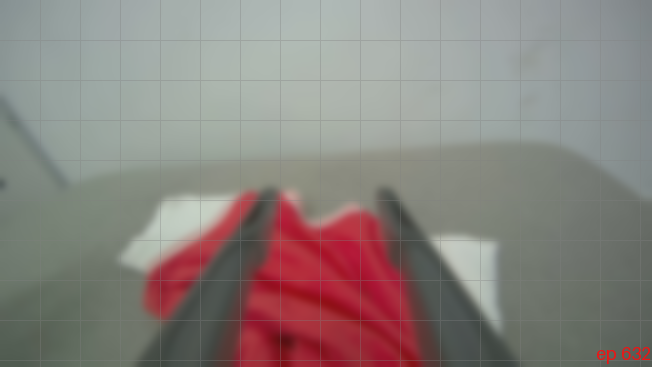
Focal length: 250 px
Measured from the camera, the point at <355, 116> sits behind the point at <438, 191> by 27.7cm.
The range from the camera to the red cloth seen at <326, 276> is 22.0cm.
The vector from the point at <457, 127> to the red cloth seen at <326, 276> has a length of 53.6cm.
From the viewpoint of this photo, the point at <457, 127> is 59.4cm away.
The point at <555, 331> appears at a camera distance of 18.3cm.
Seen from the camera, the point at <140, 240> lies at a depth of 32.7cm.
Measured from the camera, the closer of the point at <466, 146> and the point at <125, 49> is the point at <466, 146>.
